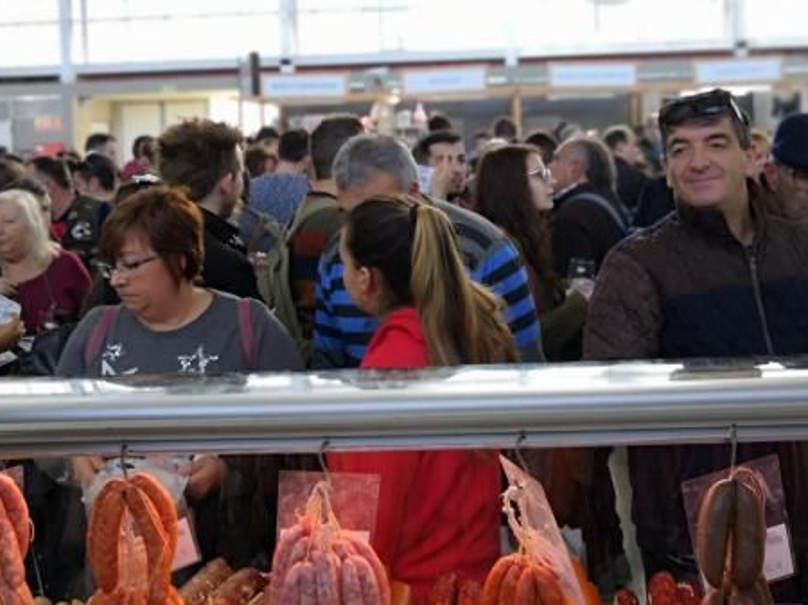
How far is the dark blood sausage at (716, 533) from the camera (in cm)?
120.9
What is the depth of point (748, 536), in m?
1.202
